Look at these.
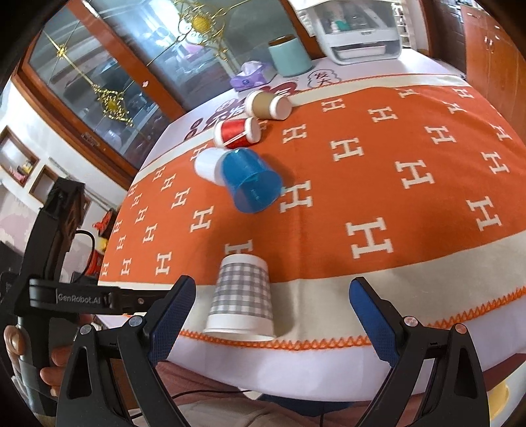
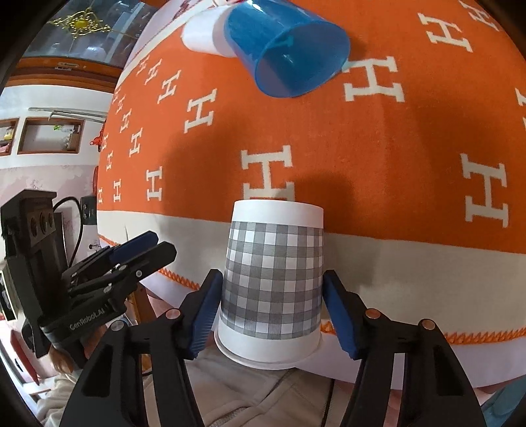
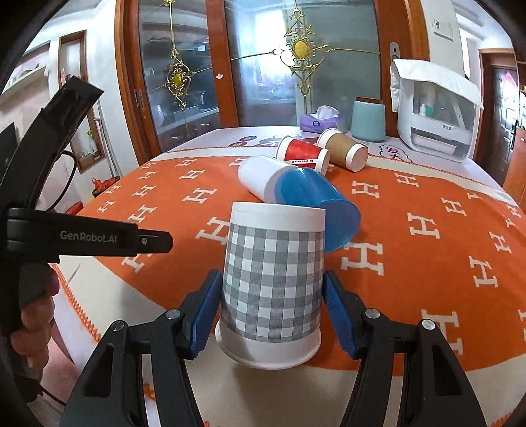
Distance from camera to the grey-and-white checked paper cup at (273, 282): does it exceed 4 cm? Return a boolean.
true

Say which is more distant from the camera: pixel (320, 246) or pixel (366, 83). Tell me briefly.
Looks like pixel (366, 83).

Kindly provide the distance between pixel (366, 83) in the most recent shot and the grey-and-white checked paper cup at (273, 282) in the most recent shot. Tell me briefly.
81.9 cm or so.

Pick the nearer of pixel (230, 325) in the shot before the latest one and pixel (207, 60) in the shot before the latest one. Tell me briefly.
Going with pixel (230, 325) in the shot before the latest one.

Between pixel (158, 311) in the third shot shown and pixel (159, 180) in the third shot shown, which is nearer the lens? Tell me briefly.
Pixel (158, 311) in the third shot shown is closer.

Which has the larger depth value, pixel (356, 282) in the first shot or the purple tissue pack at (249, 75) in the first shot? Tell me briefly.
The farther one is the purple tissue pack at (249, 75) in the first shot.

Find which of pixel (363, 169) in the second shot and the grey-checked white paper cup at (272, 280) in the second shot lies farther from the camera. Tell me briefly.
It would be pixel (363, 169) in the second shot.

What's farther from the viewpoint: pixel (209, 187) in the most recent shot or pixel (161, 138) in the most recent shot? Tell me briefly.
Pixel (161, 138) in the most recent shot is deeper.

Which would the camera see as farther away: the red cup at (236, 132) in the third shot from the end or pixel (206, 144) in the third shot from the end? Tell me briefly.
That's pixel (206, 144) in the third shot from the end.

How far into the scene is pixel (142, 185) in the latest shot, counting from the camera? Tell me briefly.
I'd estimate 41.9 cm.

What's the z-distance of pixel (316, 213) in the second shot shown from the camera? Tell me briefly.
That's 9.8 cm.

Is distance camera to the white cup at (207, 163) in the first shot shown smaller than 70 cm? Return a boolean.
true

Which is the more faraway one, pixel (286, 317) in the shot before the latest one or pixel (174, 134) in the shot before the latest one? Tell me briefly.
It's pixel (174, 134) in the shot before the latest one.

